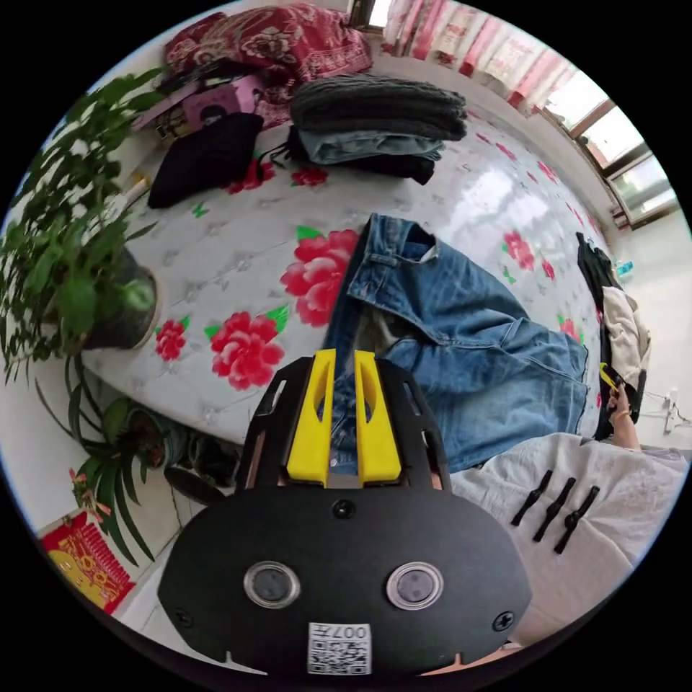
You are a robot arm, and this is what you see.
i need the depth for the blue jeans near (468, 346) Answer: 312 mm
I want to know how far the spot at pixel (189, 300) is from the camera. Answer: 305 mm
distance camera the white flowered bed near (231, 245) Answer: 320 mm
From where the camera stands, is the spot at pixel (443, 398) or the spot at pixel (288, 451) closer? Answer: the spot at pixel (288, 451)
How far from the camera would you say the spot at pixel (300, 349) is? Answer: 321 mm
